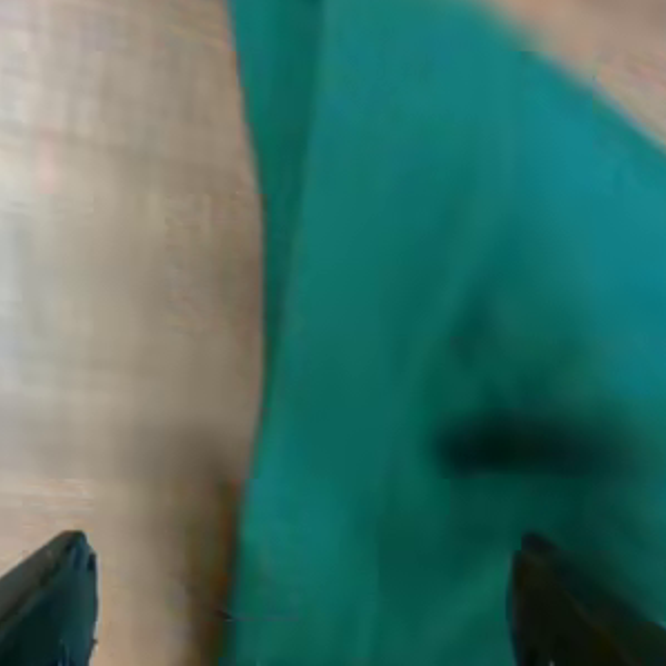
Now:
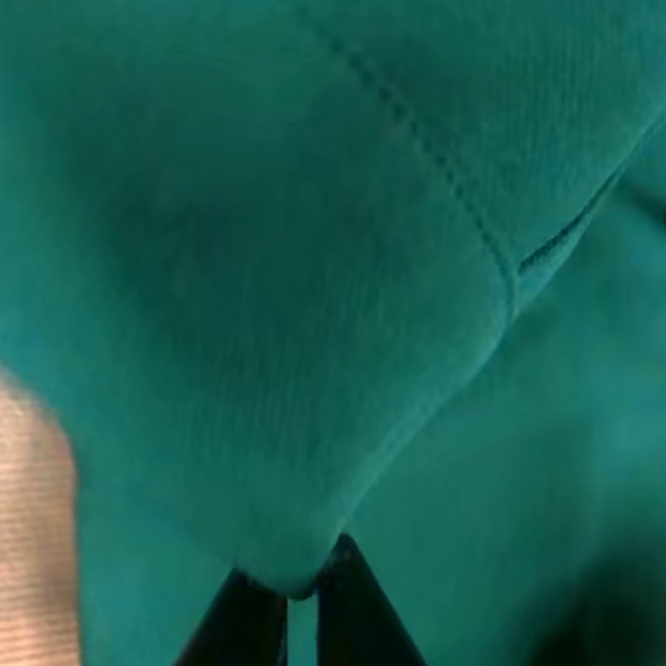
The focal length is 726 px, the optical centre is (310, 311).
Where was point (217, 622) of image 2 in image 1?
on the gripper
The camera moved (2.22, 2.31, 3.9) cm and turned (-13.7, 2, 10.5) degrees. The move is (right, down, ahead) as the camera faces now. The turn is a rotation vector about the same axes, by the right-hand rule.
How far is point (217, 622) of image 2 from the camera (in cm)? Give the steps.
Same point in image 1: it moves with the camera, so can't triangulate
Depth by eye ≈ 6.9 cm
